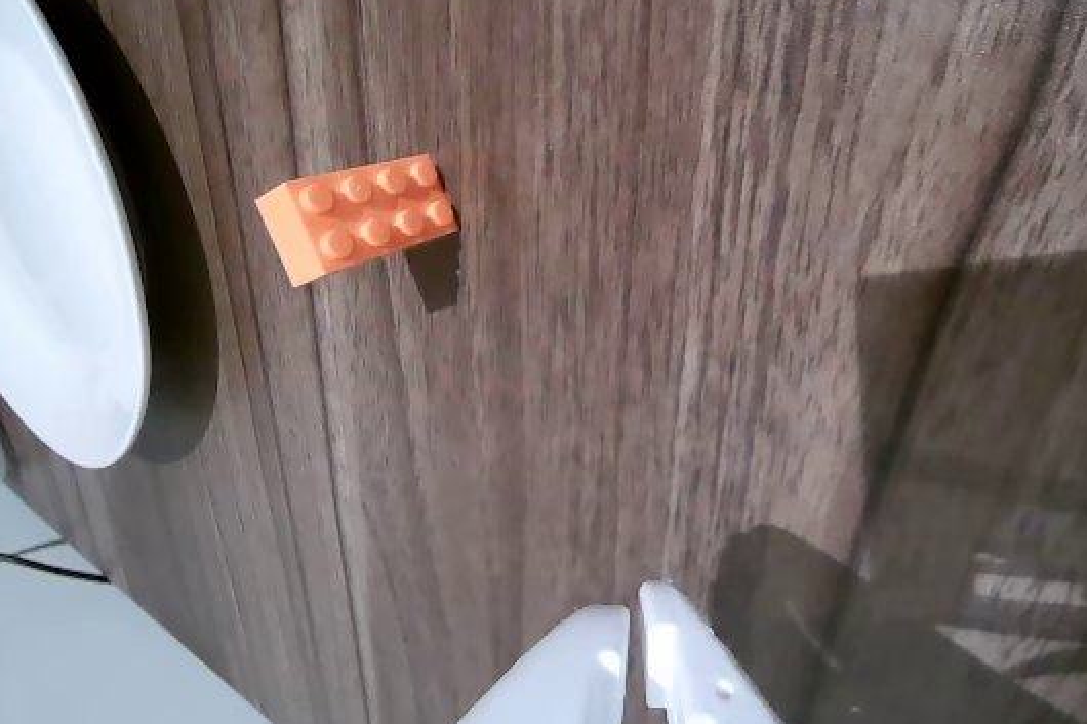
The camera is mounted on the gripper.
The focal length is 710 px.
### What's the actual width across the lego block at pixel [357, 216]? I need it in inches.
0.6 in.

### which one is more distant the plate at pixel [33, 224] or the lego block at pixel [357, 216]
The plate.

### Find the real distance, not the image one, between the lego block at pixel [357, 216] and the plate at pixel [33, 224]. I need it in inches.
8.2 in.

